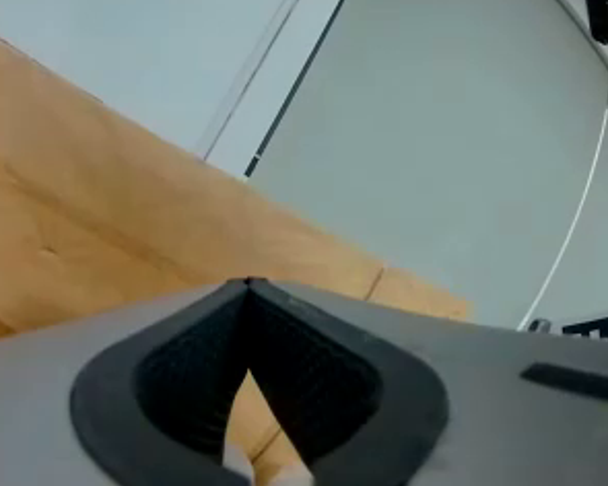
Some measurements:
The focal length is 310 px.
Is the spot at pixel (188, 77) farther from the camera than the spot at pixel (89, 101), or is it the other way around?
Answer: The spot at pixel (188, 77).
Camera-to-spot at pixel (66, 281) range?
Answer: 23.3 inches.
Work out how far the spot at pixel (104, 297) is from the camera's viewpoint.
Answer: 24.8 inches.
I want to know how far the spot at pixel (380, 62) is from the camera.
Answer: 34.3 inches.
The spot at pixel (66, 281) from the spot at pixel (157, 91), distance?
Answer: 19.0 inches.
Let me check the distance from the spot at pixel (293, 143) to the spot at pixel (188, 77).
Answer: 14.2 inches.
Which object lies further away from the lens, the spot at pixel (157, 91) or the spot at pixel (293, 143)?
Answer: The spot at pixel (293, 143).
